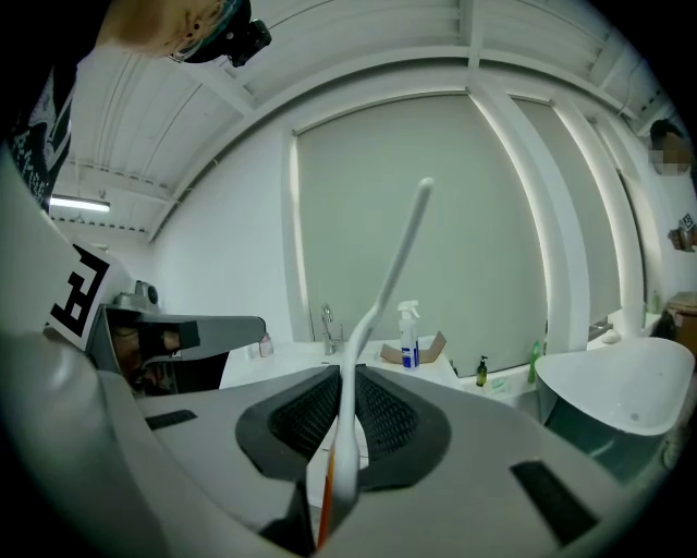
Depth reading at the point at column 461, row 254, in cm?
About 83.4 cm.
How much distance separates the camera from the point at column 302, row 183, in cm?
About 114.5 cm.
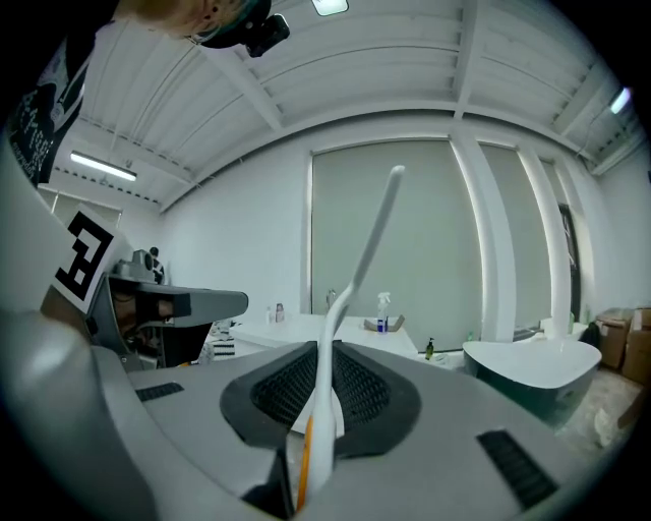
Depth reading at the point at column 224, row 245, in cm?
About 159.5 cm.
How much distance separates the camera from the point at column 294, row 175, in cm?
About 141.6 cm.
